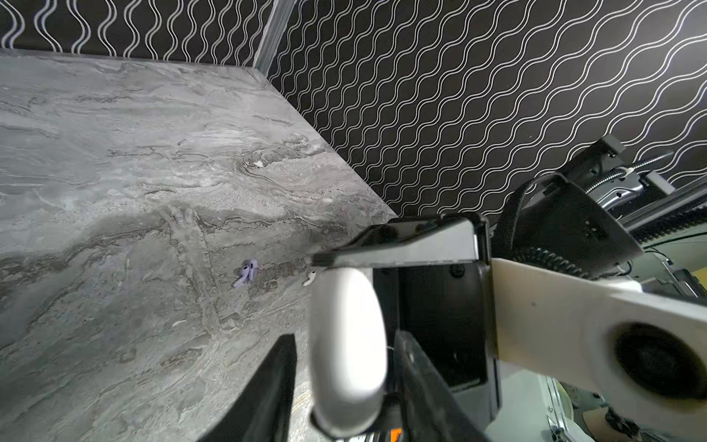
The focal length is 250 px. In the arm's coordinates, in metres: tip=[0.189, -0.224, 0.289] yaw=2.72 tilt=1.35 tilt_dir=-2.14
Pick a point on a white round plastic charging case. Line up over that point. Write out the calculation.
White round plastic charging case: pixel (345, 344)
Spot straight below the gripper: (345, 349)
Error right in the picture: about -0.015 m
Error up in the picture: about -0.009 m (measured parallel to the ground, though from here the point appears above the landing spot)
Picture right, in the arm's axes = (cos(yaw), sin(yaw)) = (cos(2.72), sin(2.72)) = (-0.912, 0.409)
Picture up, in the arm's axes = (-sin(yaw), cos(yaw)) = (-0.409, -0.912)
Move = error right * picture right + error up * picture up = -0.015 * (-0.912, 0.409) + (-0.009) * (-0.409, -0.912) = (0.017, 0.002) m
New position = tip + move = (0.189, -0.224) + (0.017, 0.002) = (0.206, -0.222) m
Distance to move = sqrt(0.017^2 + 0.002^2) = 0.017 m
Already lined up (within 0.02 m)? 0.017 < 0.02, so yes
